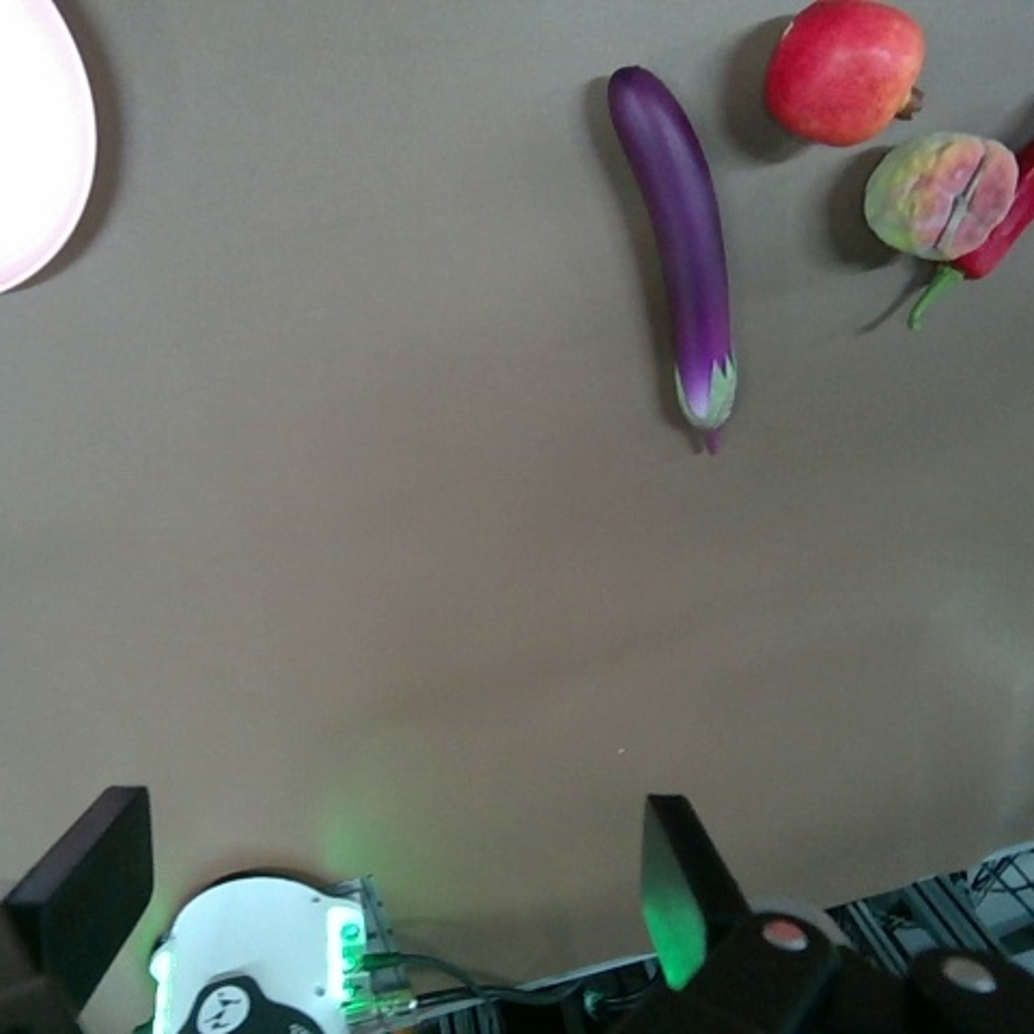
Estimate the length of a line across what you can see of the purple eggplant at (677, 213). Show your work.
Real size ≈ 22.1 cm
Endpoints: (643, 69), (726, 422)
Size in the image = sqrt((726 - 643)^2 + (422 - 69)^2) = 363 px
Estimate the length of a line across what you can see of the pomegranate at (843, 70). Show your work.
Real size ≈ 7.7 cm
Endpoints: (779, 44), (910, 98)
Size in the image = sqrt((910 - 779)^2 + (98 - 44)^2) = 142 px
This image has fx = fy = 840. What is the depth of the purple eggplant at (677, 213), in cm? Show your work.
Distance = focal length * real size / size in the image = 840 * 22.1 / 363 = 51.1 cm
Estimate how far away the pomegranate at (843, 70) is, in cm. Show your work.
Distance = focal length * real size / size in the image = 840 * 7.7 / 142 = 45.5 cm
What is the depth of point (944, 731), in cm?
75.7
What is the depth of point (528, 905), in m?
0.773
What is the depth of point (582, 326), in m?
0.548
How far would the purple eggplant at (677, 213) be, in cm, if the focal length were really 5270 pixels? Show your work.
Distance = focal length * real size / size in the image = 5270 * 22.1 / 363 = 320.8 cm
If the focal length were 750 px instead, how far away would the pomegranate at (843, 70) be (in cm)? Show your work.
Distance = focal length * real size / size in the image = 750 * 7.7 / 142 = 40.7 cm
